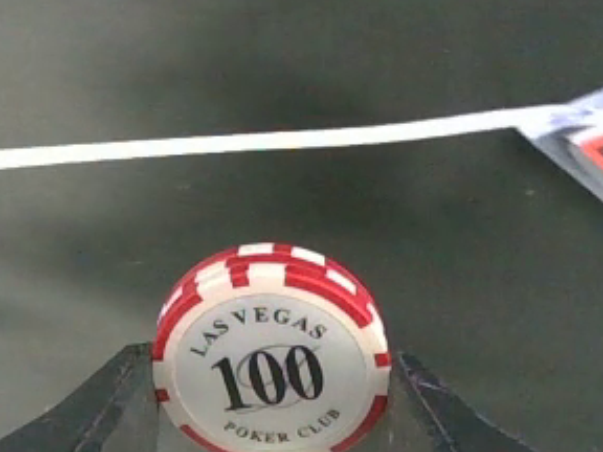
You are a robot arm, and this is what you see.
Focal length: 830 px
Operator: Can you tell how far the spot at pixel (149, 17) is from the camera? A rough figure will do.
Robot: Depth: 0.17 metres.
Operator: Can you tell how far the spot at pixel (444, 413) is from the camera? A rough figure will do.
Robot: Depth: 0.11 metres.
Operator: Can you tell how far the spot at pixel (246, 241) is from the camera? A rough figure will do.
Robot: Depth: 0.19 metres.
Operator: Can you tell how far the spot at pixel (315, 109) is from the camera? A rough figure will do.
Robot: Depth: 0.18 metres.
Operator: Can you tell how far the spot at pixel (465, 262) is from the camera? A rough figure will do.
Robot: Depth: 0.20 metres.
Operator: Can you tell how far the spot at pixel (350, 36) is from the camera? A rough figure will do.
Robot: Depth: 0.17 metres.
